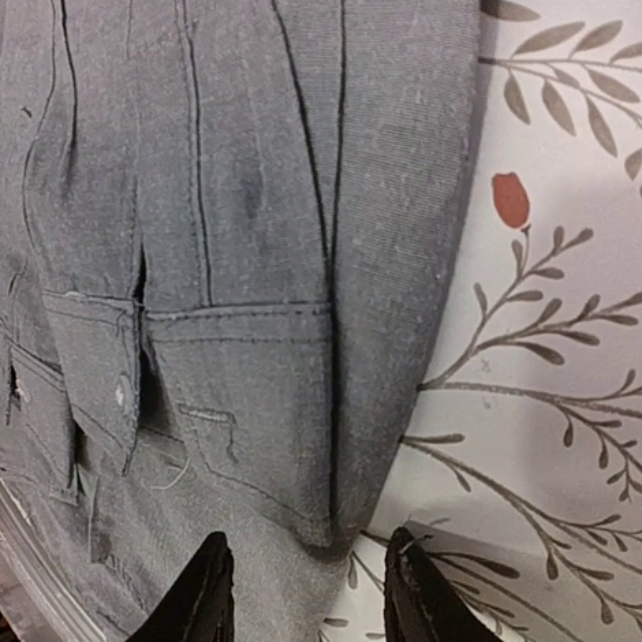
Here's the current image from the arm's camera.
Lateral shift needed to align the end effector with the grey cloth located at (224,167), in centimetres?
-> 1.7 cm left
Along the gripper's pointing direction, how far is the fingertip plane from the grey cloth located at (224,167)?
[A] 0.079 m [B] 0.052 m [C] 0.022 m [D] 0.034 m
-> D
